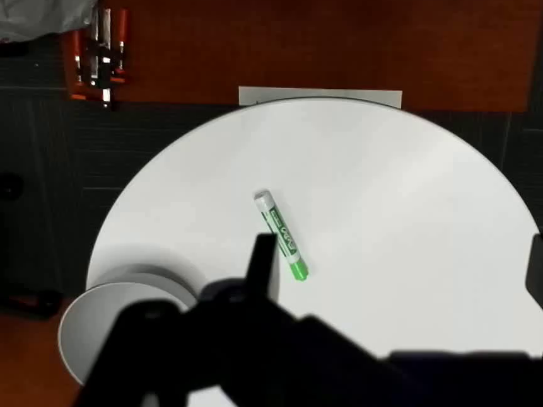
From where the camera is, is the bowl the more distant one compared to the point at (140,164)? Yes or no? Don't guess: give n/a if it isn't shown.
no

